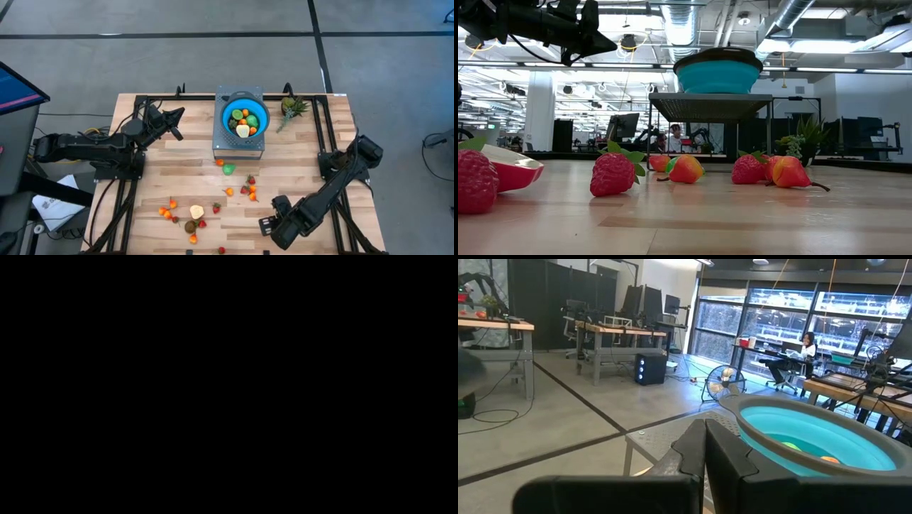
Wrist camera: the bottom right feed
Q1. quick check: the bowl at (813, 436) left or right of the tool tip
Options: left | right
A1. right

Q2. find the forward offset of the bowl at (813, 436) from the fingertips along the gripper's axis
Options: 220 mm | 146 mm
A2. 220 mm

